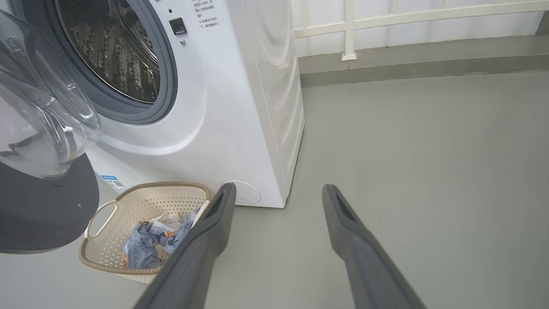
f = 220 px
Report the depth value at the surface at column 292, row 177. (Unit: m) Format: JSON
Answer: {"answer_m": 0.63}
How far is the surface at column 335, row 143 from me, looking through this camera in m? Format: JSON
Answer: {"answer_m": 0.74}
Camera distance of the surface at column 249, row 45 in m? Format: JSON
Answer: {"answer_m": 0.34}
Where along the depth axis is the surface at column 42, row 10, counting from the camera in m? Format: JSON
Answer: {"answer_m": 0.38}
